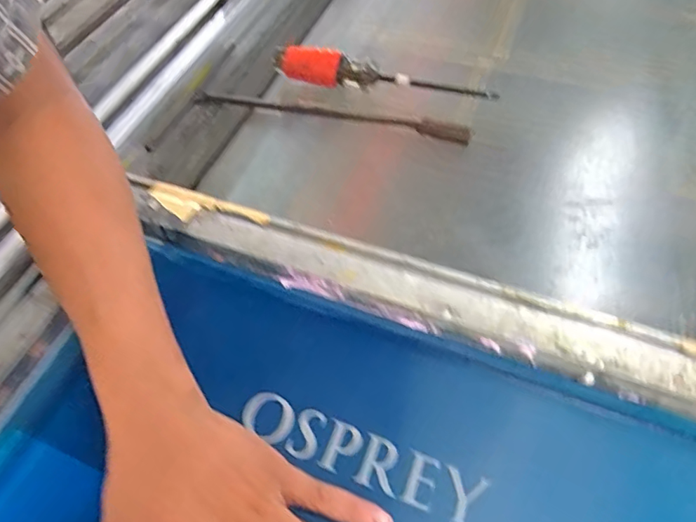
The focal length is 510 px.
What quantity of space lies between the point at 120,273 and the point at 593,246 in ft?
1.140

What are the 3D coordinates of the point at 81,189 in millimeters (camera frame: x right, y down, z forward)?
(-158, -43, 292)

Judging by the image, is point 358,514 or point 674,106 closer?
point 358,514

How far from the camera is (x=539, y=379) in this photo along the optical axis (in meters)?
0.347

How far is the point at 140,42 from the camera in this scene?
1882mm

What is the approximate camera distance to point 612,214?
1.423 feet

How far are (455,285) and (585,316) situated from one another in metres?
0.083

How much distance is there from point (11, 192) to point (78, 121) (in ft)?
0.197

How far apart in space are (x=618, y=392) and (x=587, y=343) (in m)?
0.039

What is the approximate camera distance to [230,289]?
0.400 meters

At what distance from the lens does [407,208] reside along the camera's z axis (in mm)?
442

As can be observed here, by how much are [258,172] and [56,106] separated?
18.7cm

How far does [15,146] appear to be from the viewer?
0.943ft

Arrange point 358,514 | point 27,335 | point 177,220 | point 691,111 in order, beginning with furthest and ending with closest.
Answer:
point 691,111 → point 177,220 → point 27,335 → point 358,514

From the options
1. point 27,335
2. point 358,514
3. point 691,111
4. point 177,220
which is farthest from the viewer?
point 691,111

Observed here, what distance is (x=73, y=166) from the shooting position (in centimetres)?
29.5

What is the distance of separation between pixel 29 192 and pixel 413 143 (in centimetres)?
31.8

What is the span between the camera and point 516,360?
35.0 centimetres

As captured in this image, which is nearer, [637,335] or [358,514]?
[358,514]

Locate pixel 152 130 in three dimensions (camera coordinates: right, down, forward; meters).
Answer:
(-0.189, -0.125, 0.480)

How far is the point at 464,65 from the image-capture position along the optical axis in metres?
0.551

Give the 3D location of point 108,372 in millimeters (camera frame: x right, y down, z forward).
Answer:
(-134, 62, 276)

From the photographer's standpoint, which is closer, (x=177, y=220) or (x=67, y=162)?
(x=67, y=162)
